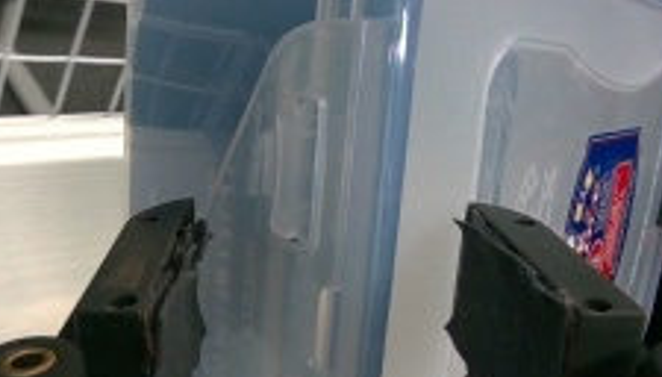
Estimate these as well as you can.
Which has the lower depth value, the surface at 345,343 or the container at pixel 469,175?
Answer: the surface at 345,343
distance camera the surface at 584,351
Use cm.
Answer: 7.3 cm
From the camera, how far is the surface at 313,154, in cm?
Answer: 9.6 cm
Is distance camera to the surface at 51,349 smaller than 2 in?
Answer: no
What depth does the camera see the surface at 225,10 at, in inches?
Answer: 4.7 in
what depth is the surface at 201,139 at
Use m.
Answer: 0.132 m
